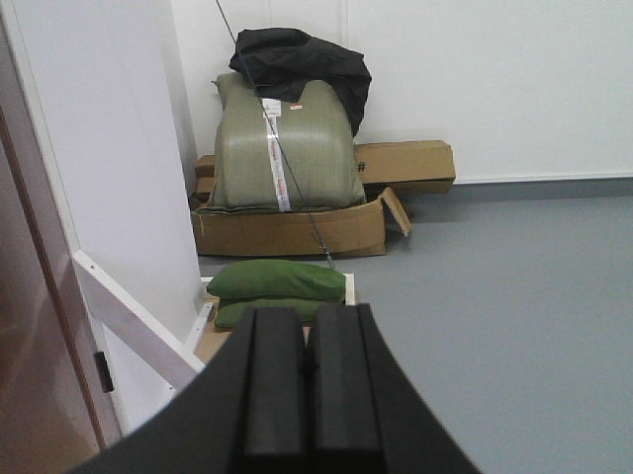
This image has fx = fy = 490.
- pixel of the grey-green sack: [285, 143]
